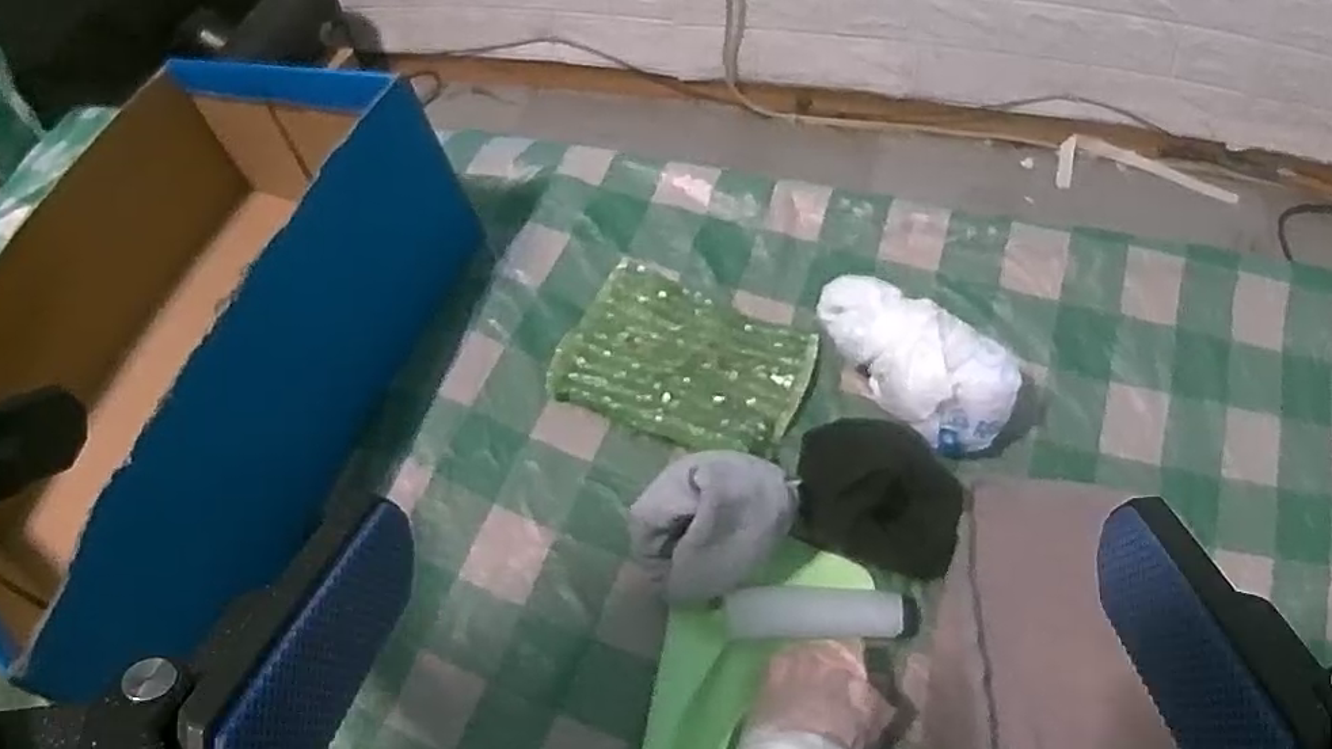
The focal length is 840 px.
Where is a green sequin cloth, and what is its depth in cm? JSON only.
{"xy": [687, 373], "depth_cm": 35.4}
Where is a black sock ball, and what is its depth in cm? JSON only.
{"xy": [878, 494], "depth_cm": 28.8}
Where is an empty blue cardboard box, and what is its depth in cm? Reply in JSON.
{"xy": [289, 369], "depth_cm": 30.3}
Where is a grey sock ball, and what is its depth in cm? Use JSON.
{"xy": [714, 517], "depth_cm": 27.8}
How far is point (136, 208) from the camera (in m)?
0.407
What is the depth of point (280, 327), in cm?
29.3
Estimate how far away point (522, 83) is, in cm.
111.7
